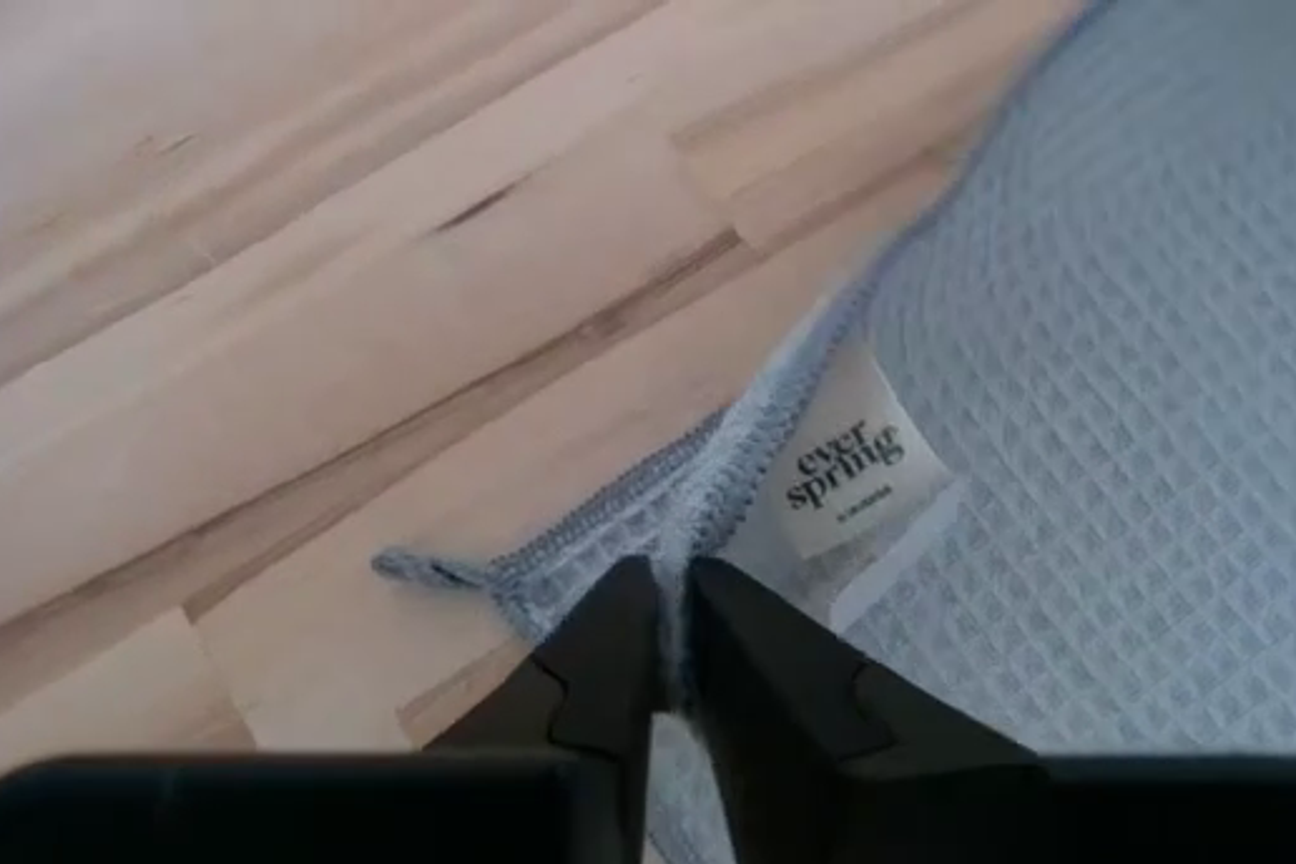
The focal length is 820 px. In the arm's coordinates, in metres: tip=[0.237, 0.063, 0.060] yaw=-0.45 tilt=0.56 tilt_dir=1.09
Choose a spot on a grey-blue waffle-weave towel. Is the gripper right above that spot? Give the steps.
Grey-blue waffle-weave towel: at (1128, 322)
Going straight down, the gripper lands at: (643, 613)
Gap right in the image ≈ 0.113 m
Gap up in the image ≈ 0.066 m
Image right, in the arm's axes = (cos(yaw), sin(yaw)) = (cos(-0.45), sin(-0.45)) = (0.900, -0.435)
Image up, in the arm's axes = (-sin(yaw), cos(yaw)) = (0.435, 0.900)
Move = gap right × image right + gap up × image up = 0.113 × (0.900, -0.435) + 0.066 × (0.435, 0.900) = (0.130, 0.010) m
Goal = tip + move = (0.237, 0.063) + (0.130, 0.010) = (0.367, 0.073) m
Length of the move = √(0.130² + 0.010²) = 0.130 m
Lined up (within 0.02 m)? 0.130 ≥ 0.02, so no
